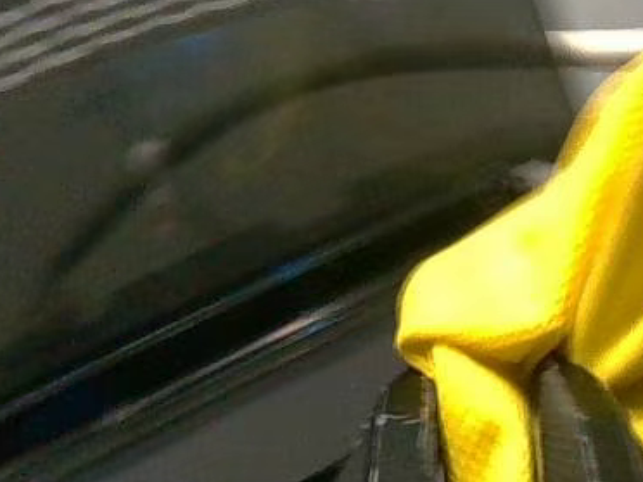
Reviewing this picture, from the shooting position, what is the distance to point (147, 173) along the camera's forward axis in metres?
0.32

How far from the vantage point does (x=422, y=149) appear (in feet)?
1.14

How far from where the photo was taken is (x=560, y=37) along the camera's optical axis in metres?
0.35

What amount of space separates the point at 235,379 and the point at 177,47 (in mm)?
147

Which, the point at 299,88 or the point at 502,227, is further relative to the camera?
the point at 299,88

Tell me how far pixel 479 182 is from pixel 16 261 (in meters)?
0.21

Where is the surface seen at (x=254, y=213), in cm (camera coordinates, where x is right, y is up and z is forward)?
(-3.1, 1.3, 34.0)

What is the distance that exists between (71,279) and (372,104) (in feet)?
0.52

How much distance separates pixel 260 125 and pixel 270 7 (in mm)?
50

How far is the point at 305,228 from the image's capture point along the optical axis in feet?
1.13

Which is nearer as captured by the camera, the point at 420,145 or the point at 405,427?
the point at 405,427

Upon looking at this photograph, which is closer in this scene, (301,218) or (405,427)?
(405,427)

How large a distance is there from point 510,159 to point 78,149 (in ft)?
0.66

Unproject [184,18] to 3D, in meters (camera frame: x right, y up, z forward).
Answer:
(-0.057, 0.092, 0.309)

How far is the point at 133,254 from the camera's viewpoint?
33.1 centimetres

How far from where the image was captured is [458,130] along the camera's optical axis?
0.35 meters

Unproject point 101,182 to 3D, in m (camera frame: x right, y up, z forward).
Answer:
(-0.094, 0.025, 0.318)

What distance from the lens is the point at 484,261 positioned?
9.8 cm

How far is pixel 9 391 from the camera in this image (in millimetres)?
328

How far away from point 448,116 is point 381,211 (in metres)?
0.06

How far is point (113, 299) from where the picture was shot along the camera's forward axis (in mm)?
333
